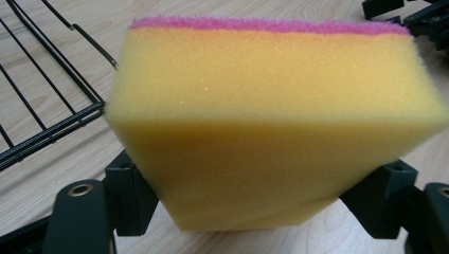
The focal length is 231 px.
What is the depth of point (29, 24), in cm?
23.5
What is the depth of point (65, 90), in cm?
19.2
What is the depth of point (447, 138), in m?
0.201
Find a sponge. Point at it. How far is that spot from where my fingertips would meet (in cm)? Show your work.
Where the fingertips would meet: pixel (244, 142), depth ≈ 11.4 cm
Sponge: pixel (276, 121), depth ≈ 3.9 cm
Ahead = object depth - fingertip depth = 3.9 - 11.4 = -7.5 cm
Right of the fingertips ≈ -0.1 cm
Down from the fingertips ≈ -0.8 cm
Straight-line distance = sqrt(ahead^2 + right^2 + down^2) = sqrt((-7.5)^2 + (-0.1)^2 + (-0.8)^2) = 7.5 cm
